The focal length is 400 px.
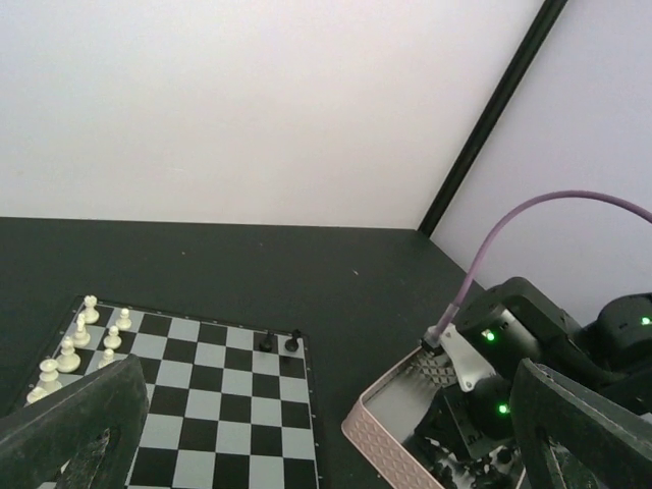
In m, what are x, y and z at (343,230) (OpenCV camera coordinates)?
(0.033, -0.035, 0.843)

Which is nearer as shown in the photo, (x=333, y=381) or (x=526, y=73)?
(x=333, y=381)

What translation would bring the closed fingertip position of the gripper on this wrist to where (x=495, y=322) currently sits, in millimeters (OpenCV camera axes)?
(132, 27, 220)

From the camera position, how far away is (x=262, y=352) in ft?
1.544

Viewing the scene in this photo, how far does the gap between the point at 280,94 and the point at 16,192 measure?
0.397 m

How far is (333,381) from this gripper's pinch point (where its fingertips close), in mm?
421

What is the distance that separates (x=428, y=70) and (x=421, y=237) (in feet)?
1.231

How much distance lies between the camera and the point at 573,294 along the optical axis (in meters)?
0.761

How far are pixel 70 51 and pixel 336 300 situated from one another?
1.576 ft

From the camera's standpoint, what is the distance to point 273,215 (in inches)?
30.66

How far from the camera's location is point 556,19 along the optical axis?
78.9 centimetres

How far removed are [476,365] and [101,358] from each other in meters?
0.375

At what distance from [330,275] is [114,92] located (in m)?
0.416

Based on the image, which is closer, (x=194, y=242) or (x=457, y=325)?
(x=457, y=325)

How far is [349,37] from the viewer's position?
0.632 meters

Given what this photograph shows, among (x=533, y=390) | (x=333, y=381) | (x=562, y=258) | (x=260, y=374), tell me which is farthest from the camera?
(x=562, y=258)

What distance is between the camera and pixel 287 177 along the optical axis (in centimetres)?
74.1

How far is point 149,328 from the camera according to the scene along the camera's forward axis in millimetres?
440

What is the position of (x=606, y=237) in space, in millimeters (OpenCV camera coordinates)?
(505, -17, 718)

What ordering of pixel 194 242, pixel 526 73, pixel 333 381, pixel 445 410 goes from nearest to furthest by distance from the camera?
pixel 445 410 → pixel 333 381 → pixel 194 242 → pixel 526 73

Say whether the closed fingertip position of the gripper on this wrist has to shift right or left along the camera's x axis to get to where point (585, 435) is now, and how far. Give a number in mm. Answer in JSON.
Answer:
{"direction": "right", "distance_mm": 44}

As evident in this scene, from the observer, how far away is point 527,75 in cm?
83.7

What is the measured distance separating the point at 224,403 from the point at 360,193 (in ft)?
1.848

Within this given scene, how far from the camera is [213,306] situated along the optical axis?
0.526 meters

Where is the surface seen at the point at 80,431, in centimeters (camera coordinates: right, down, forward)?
(-4.5, 3.4, 7.2)

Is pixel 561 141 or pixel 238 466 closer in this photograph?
pixel 238 466

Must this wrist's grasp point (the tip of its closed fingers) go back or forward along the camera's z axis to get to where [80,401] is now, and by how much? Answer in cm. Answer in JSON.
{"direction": "back", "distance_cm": 2.4}
